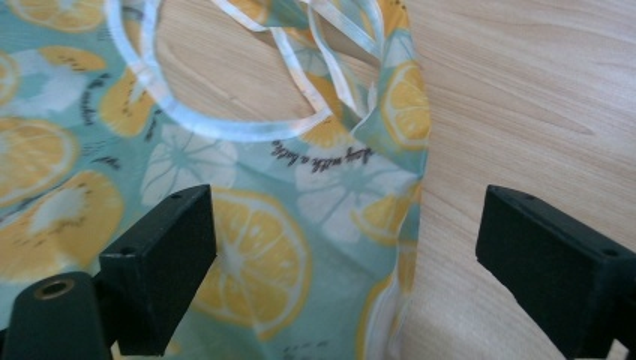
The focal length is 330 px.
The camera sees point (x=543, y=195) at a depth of 15.4 cm.
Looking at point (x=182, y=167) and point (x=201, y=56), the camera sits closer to point (x=182, y=167).
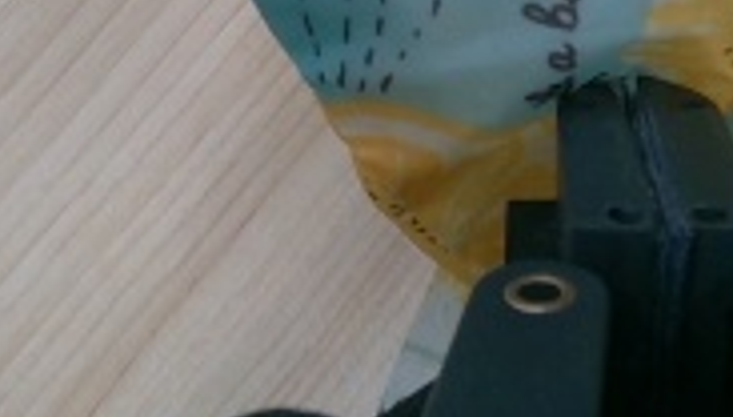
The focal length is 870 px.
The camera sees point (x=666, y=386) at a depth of 8.2 cm.
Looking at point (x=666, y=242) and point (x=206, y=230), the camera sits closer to point (x=666, y=242).
